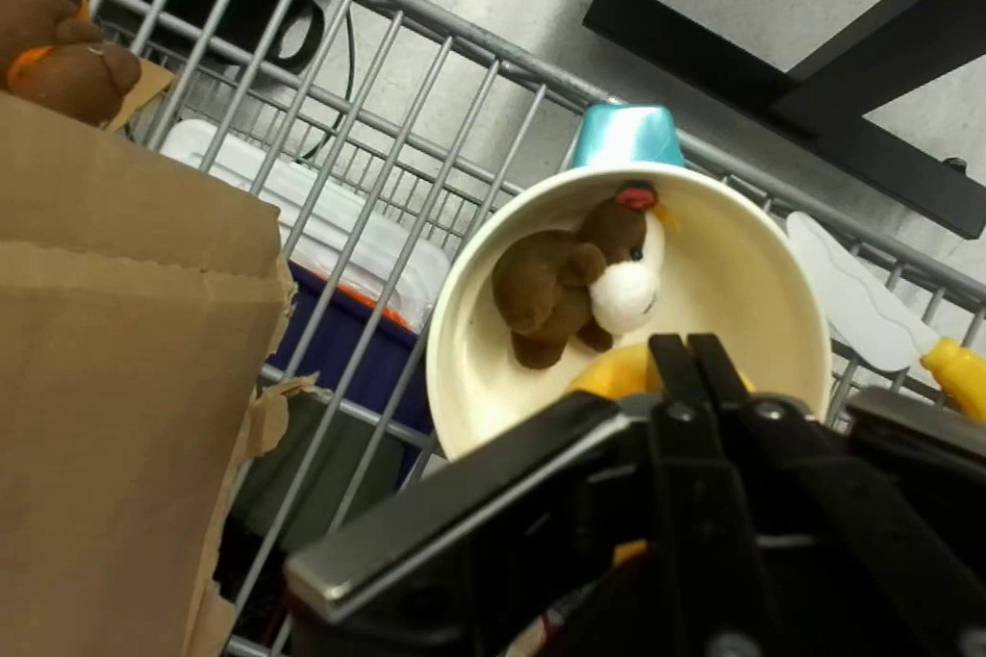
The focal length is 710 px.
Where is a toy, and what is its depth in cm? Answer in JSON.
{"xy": [574, 278], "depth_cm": 22.7}
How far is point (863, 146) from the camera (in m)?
0.938
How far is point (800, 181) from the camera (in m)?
1.014
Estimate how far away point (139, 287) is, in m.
0.180
